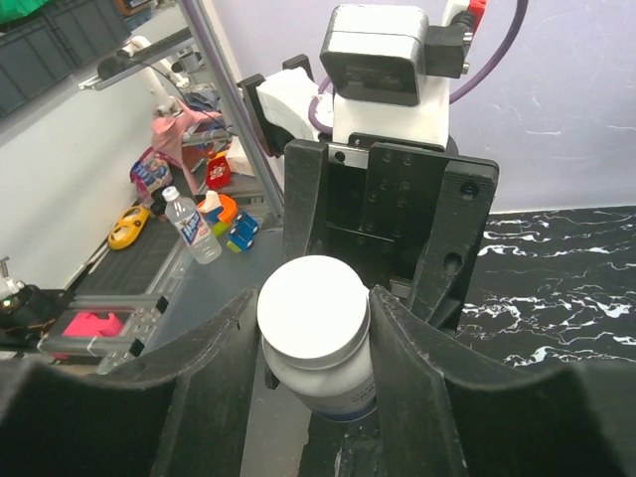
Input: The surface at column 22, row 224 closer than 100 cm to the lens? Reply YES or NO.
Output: NO.
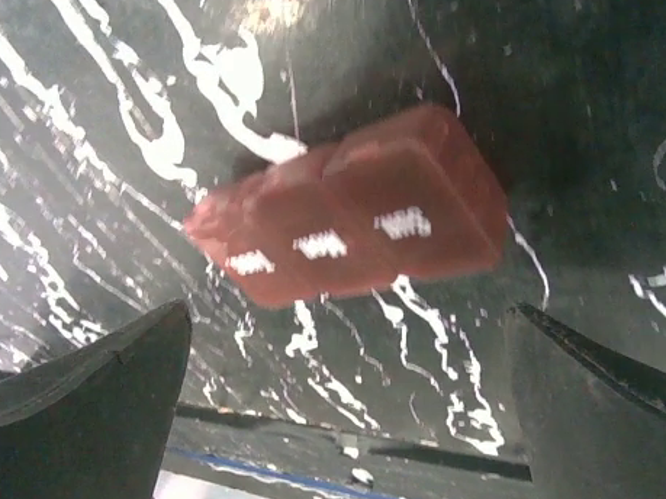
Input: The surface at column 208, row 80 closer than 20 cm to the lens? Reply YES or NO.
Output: YES.
